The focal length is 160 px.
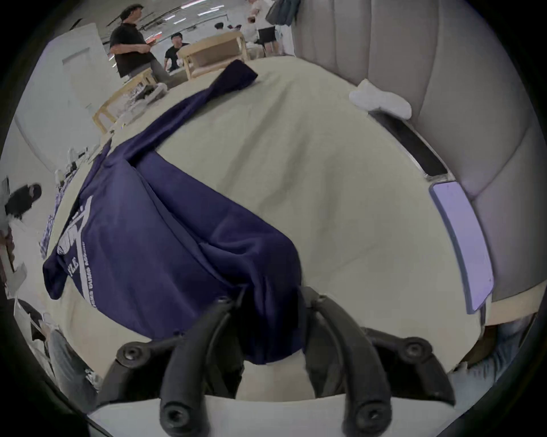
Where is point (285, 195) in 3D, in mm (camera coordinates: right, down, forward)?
(11, -22, 151)

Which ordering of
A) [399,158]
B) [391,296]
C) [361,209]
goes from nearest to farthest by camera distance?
[391,296] → [361,209] → [399,158]

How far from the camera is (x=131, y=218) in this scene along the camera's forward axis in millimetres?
147

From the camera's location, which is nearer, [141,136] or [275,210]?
[275,210]

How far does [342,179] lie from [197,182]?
0.521 ft

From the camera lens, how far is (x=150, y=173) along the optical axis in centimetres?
19.4

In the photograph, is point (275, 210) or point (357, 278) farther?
point (275, 210)

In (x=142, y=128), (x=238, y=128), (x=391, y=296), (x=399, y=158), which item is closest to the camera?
(x=391, y=296)

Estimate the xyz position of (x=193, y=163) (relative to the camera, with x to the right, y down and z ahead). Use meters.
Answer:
(-0.108, -0.075, 0.193)

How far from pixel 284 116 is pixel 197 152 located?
0.140 meters

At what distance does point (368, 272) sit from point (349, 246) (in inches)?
1.05

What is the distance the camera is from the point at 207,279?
119 millimetres

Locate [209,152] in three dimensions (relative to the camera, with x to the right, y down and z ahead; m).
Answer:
(-0.087, -0.091, 0.198)

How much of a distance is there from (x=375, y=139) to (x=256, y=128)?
168 mm

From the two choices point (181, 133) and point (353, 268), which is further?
point (181, 133)

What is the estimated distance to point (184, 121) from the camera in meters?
0.263

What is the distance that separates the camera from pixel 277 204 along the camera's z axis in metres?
0.148

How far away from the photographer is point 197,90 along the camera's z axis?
1.258 feet

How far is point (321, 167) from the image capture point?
0.161 meters

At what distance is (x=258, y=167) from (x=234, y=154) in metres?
0.043

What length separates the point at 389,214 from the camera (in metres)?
0.128

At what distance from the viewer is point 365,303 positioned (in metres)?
0.101

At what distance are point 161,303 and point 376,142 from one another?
305 millimetres
